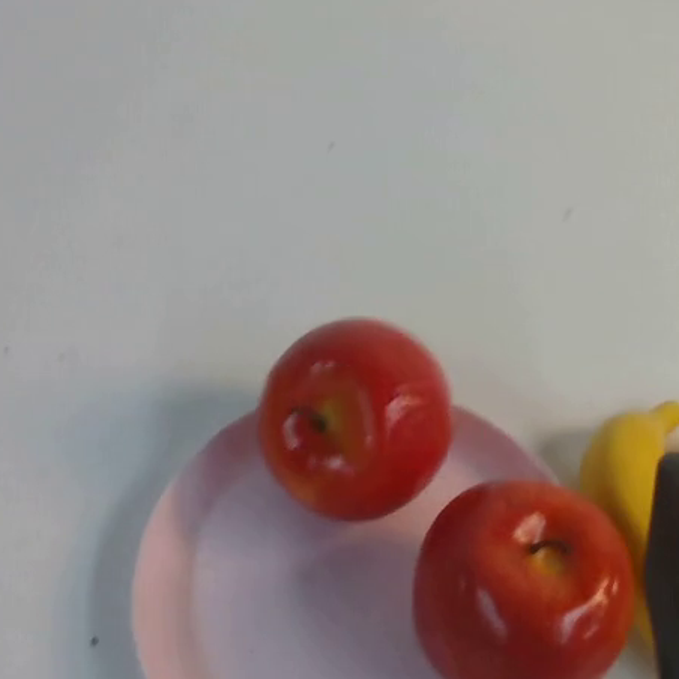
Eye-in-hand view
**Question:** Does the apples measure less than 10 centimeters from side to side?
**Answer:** yes

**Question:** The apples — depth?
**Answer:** 32.5 centimeters

